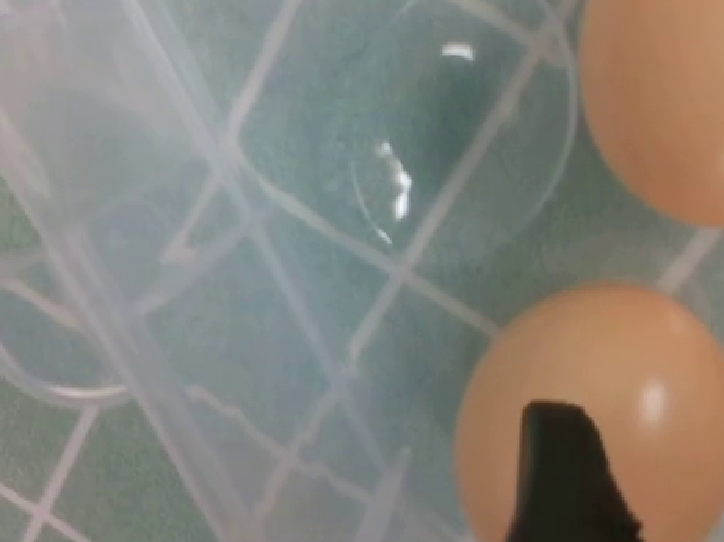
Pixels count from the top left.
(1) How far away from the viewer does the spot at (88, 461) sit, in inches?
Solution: Looks like 8.4 inches.
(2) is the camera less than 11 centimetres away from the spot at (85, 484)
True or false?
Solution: false
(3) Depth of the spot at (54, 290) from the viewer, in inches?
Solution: Roughly 7.9 inches.
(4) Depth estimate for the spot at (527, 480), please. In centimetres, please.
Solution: 9.2 centimetres, roughly.
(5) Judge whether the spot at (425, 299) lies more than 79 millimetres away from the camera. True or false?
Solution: true
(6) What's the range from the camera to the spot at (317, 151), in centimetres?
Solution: The camera is 16.9 centimetres from the spot at (317, 151).
